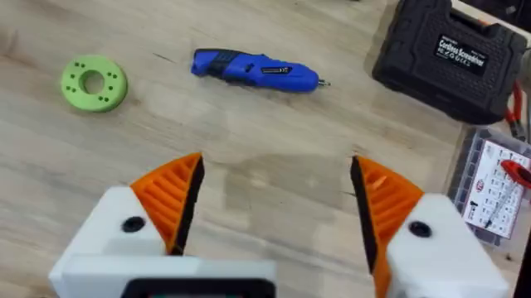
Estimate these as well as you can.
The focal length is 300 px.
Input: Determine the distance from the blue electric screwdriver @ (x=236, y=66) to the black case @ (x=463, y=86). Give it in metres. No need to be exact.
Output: Approximately 0.37 metres.
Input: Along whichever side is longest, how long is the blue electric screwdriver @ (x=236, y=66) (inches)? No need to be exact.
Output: Approximately 9 inches.
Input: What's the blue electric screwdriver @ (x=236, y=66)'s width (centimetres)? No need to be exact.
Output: Approximately 5 centimetres.
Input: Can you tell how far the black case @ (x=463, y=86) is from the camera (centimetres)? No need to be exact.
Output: Approximately 50 centimetres.
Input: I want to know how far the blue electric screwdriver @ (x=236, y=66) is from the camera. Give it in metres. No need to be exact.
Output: Approximately 0.47 metres.
